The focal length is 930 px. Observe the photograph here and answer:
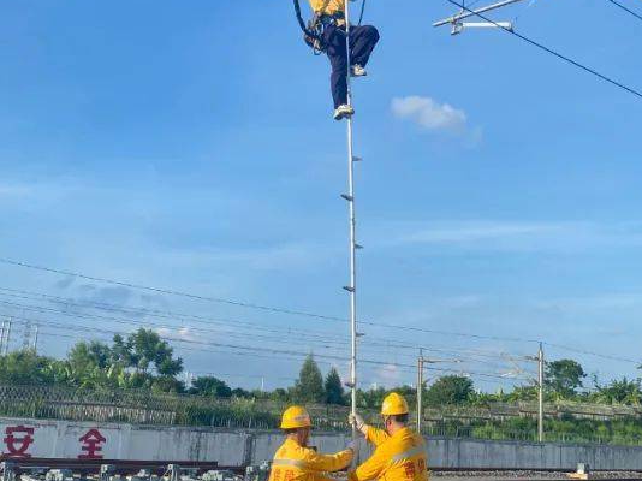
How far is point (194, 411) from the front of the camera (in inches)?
1538

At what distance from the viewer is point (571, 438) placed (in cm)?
6216

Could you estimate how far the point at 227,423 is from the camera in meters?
39.7

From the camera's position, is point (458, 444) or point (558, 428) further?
point (558, 428)

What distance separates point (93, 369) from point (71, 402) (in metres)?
32.3

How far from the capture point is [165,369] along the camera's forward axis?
7161cm

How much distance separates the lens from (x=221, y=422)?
3959 cm

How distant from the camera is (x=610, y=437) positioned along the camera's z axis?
67573 millimetres

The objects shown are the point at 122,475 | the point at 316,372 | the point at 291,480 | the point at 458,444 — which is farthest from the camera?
the point at 316,372

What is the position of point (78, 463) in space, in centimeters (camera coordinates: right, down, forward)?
(-673, 621, 2701)

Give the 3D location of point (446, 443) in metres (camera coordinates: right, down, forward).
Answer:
(5.44, 8.67, 40.34)

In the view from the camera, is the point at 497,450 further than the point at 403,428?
Yes

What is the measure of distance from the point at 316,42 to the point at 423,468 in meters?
7.46

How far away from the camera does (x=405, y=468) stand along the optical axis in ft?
26.8

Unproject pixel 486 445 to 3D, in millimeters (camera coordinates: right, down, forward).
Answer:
(7591, 9333, 42820)

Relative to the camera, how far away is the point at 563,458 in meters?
46.4

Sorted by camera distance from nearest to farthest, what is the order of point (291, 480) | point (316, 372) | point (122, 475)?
1. point (291, 480)
2. point (122, 475)
3. point (316, 372)

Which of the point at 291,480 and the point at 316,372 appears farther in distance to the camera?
the point at 316,372

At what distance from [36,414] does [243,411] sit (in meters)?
9.13

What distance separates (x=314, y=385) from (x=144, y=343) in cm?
1764

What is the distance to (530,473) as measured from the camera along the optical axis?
38593 millimetres

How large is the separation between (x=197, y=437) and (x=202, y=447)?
1.35 ft

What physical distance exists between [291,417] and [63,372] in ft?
185
